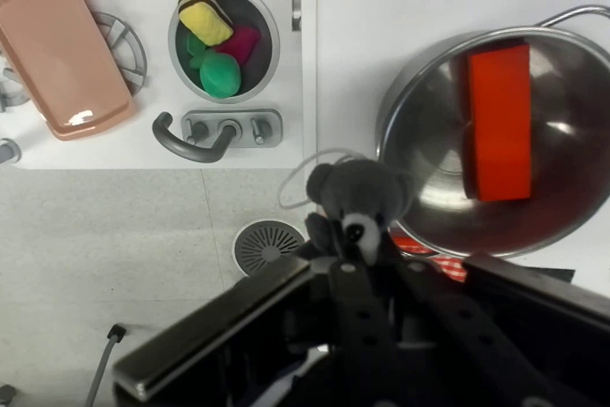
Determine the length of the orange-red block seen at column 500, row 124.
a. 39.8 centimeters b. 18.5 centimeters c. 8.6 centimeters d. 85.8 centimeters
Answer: c. 8.6 centimeters
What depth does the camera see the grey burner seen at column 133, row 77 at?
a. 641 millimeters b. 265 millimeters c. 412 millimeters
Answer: a. 641 millimeters
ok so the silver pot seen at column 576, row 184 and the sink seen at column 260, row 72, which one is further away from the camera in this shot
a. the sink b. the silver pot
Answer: a. the sink
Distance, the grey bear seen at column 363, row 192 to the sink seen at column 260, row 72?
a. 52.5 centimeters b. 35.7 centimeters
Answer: a. 52.5 centimeters
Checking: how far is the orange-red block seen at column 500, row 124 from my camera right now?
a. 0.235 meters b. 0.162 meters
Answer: a. 0.235 meters
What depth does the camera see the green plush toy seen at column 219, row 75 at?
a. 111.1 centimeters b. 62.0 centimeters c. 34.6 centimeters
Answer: b. 62.0 centimeters
